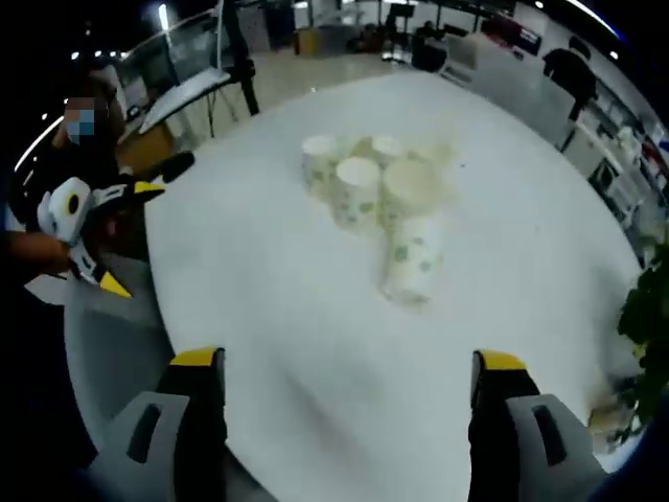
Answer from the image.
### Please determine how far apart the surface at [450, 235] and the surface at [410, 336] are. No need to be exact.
6 in

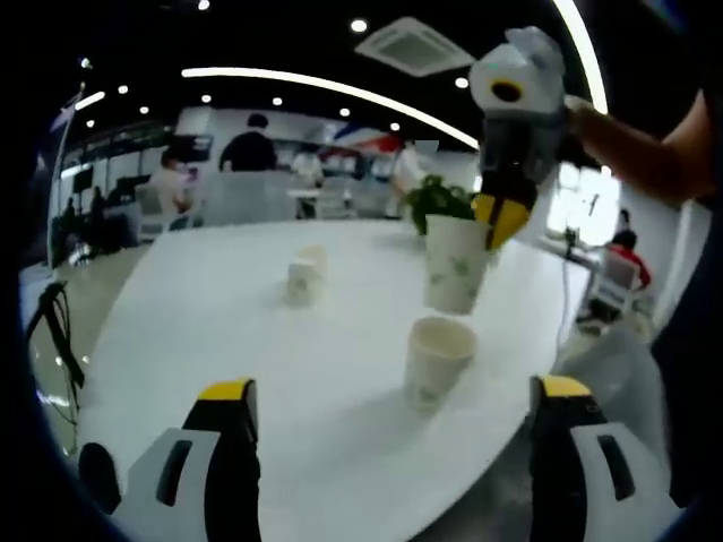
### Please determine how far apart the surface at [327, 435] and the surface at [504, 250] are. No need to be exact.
54 in

